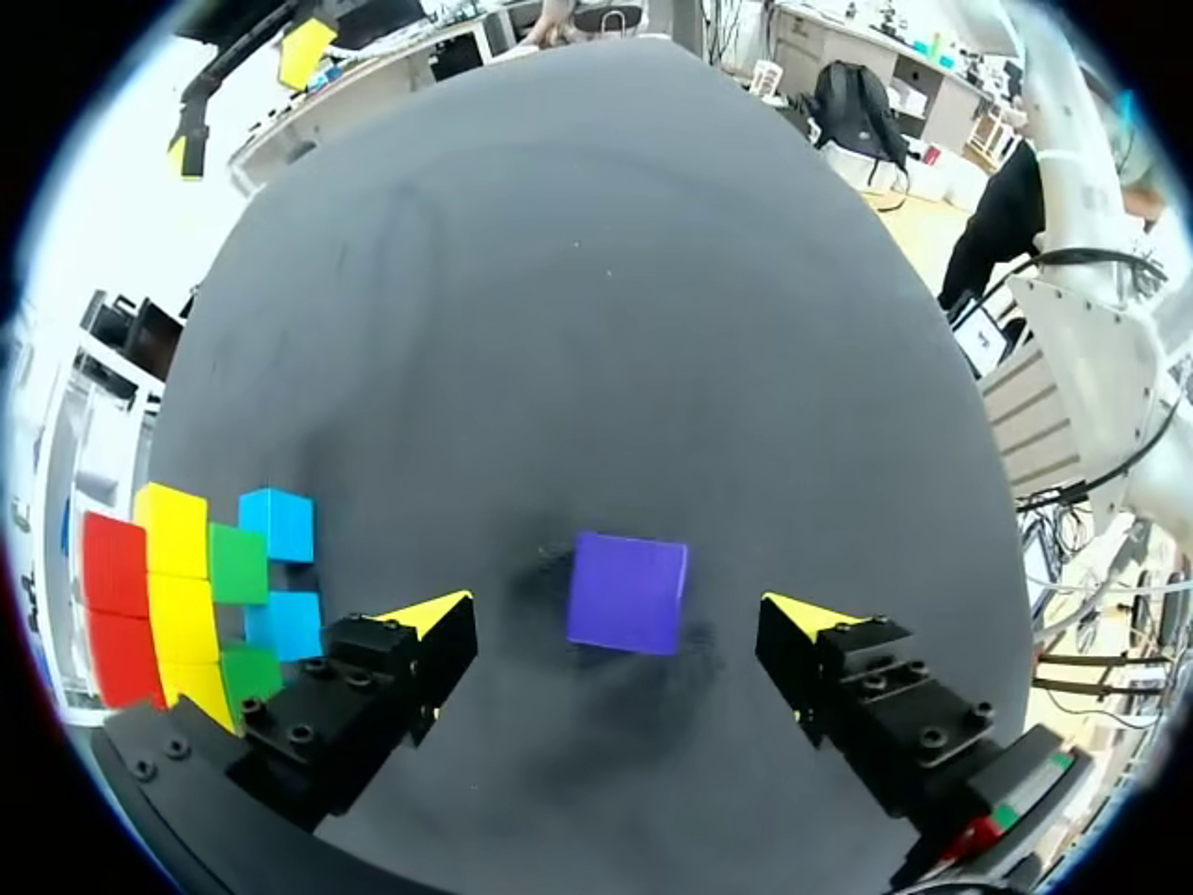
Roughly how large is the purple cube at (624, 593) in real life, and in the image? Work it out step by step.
True size ≈ 3.0 cm
Opposite edges: (570, 587), (681, 600)
Apparent size = √((681 − 570)² + (600 − 587)²) = 112 px
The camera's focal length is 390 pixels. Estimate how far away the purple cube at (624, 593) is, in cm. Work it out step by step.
Distance = focal length × true size ÷ apparent size = 390 × 3.0 ÷ 112 = 10.4 cm
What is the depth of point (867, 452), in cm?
13.3
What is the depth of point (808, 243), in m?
0.165
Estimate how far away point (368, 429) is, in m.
0.156
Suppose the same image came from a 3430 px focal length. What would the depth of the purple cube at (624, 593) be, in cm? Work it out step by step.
Distance = focal length × true size ÷ apparent size = 3430 × 3.0 ÷ 112 = 91.9 cm
